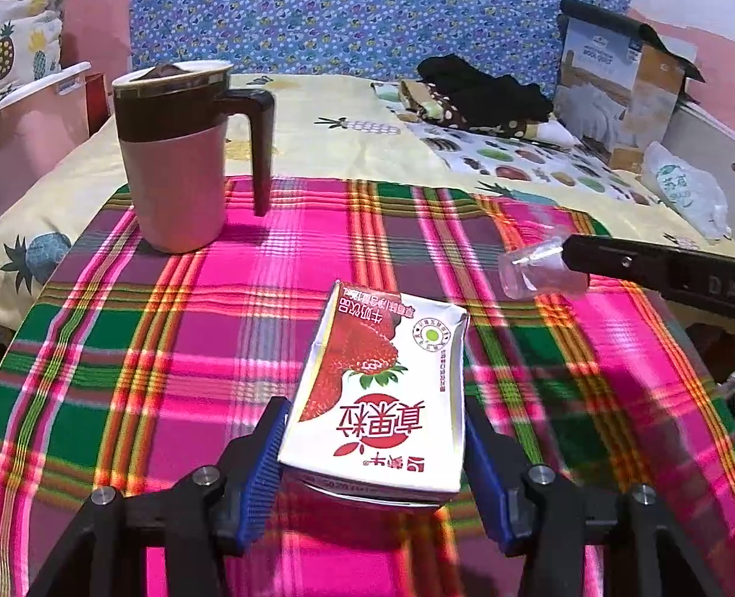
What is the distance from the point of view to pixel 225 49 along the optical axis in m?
0.979

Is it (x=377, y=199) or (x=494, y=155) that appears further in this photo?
(x=494, y=155)

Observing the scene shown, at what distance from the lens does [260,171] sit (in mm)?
236

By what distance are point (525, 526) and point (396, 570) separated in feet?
0.314

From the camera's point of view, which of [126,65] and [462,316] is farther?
[126,65]

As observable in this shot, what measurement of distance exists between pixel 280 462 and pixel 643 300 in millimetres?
369

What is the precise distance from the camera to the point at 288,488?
14.7cm

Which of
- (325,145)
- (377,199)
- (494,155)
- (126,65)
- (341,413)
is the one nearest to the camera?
(341,413)

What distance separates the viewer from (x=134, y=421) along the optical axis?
0.504 feet

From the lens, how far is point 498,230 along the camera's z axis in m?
0.325

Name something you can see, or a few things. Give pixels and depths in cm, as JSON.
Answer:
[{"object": "white strawberry milk carton", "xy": [380, 385], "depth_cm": 10.6}, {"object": "cup", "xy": [537, 270], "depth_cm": 18.7}, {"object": "cardboard box", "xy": [618, 80], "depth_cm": 83.7}, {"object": "plaid tablecloth", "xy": [170, 320], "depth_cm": 20.6}]

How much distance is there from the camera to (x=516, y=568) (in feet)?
0.411

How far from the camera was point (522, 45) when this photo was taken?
107.0 cm

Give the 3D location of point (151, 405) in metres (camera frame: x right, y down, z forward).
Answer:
(-0.113, 0.055, 0.163)

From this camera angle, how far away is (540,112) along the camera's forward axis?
0.936 metres

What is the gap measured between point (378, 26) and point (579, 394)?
4.206ft

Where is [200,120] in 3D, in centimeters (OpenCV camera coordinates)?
(-10.6, -11.4, 19.7)

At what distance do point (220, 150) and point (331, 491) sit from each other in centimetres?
22.7
